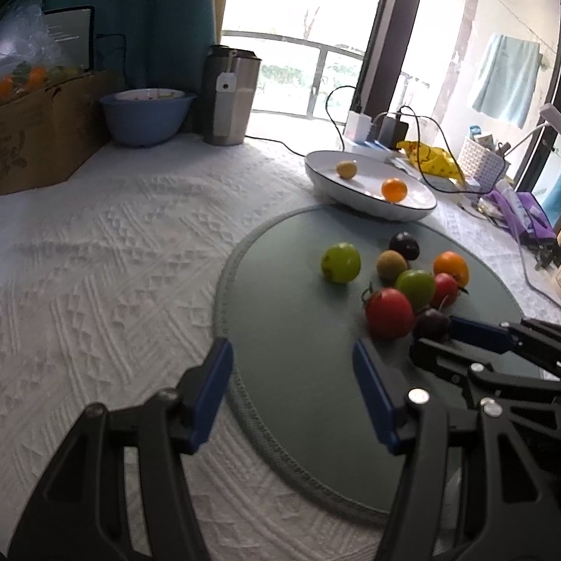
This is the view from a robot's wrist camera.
Q1. Do you know how wide the green fruit @ (x=341, y=263) is? (Unit: m)
A1. 0.028 meters

Q2. Compare the green fruit @ (x=341, y=263) with the white plate @ (x=367, y=180): which one is closer to the camera?
A2. The green fruit

Q3. whats closer to the camera the tan round fruit @ (x=391, y=263) or the blue bowl @ (x=142, y=118)
A3. The tan round fruit

